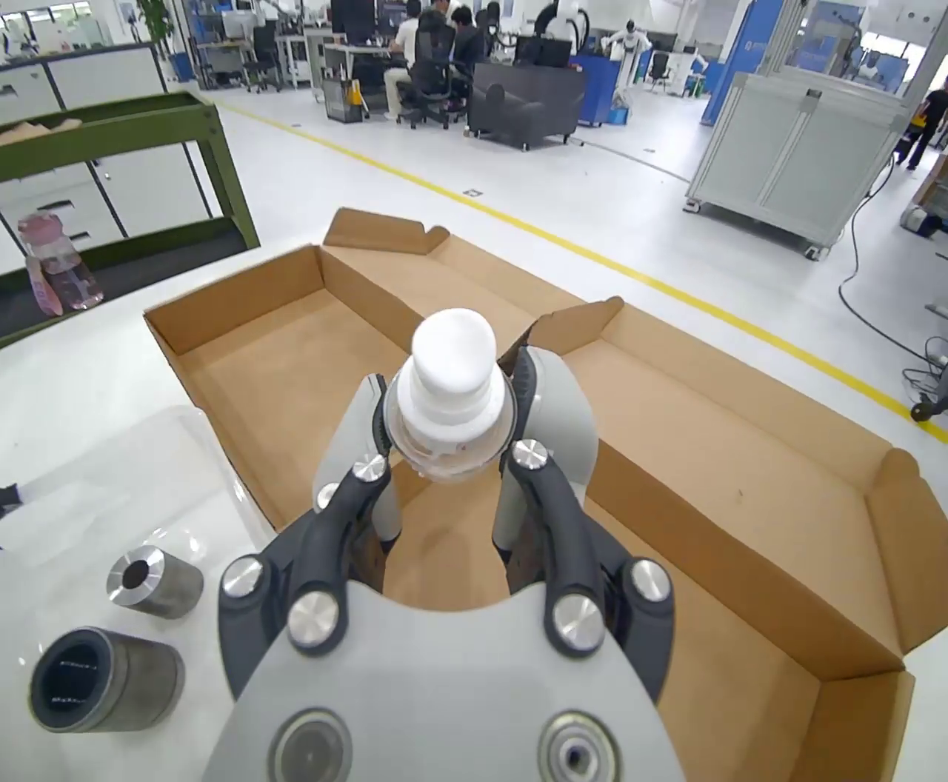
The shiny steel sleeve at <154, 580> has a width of 4.0 centimeters.
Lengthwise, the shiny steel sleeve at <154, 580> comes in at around 6.0 centimeters.
